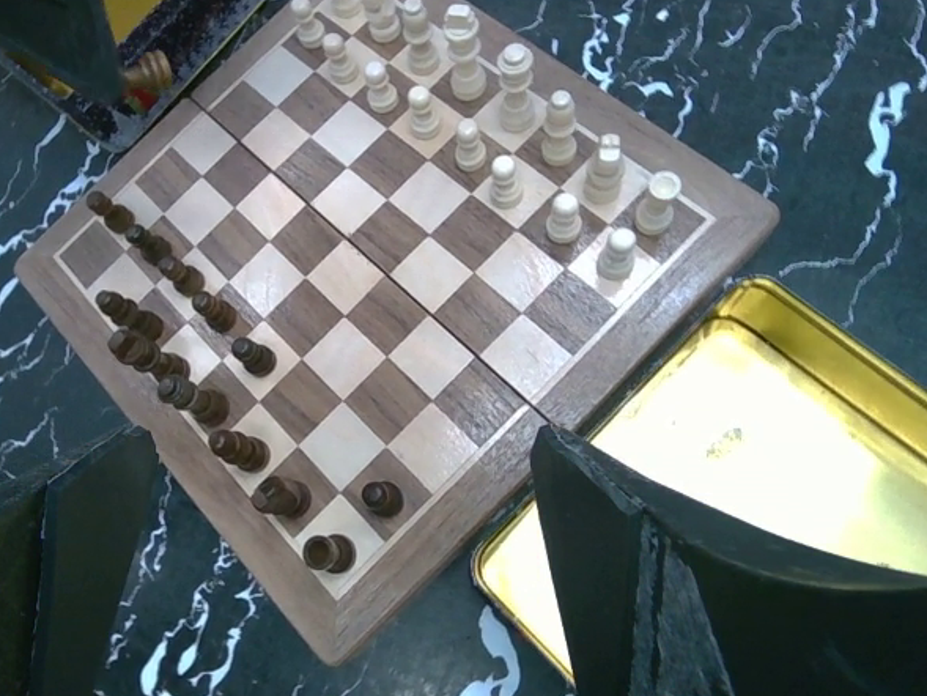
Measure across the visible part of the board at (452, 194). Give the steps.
Actual span ~ 14.2 cm
Edge pixels: (384, 271), (567, 68)
Span in the image = sqrt((567 - 384)**2 + (271 - 68)**2) = 273 px
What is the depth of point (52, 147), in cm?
44.3
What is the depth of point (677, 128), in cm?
35.1
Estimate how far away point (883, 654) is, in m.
0.050
